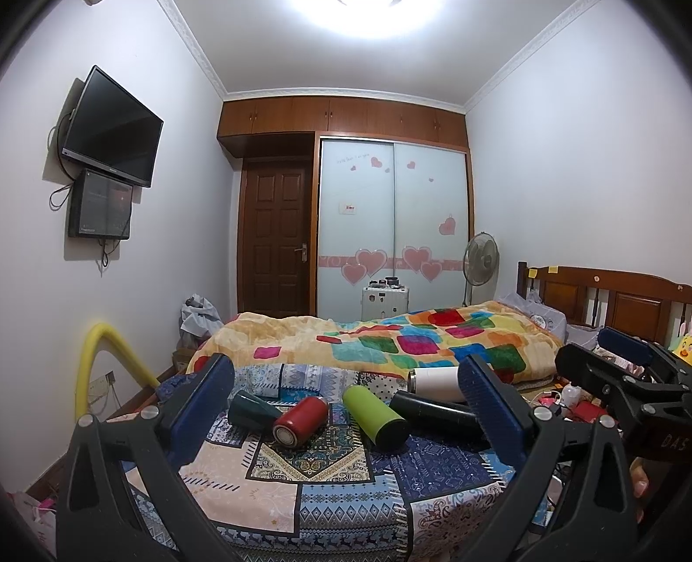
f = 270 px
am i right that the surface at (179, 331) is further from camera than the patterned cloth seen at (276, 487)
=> yes
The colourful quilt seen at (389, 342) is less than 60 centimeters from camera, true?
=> no
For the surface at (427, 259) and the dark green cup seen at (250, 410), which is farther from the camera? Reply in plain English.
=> Of the pair the surface at (427, 259) and the dark green cup seen at (250, 410), the one farther out is the surface at (427, 259).
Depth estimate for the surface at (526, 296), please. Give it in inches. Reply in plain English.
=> From the viewpoint of this photo, the surface at (526, 296) is 63.6 inches away.
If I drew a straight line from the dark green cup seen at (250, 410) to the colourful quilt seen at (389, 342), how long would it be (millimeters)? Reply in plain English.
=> The direct distance between the dark green cup seen at (250, 410) and the colourful quilt seen at (389, 342) works out to 699 millimeters.
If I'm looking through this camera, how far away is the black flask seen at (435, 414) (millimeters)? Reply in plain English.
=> In camera coordinates, the black flask seen at (435, 414) has a depth of 409 millimeters.
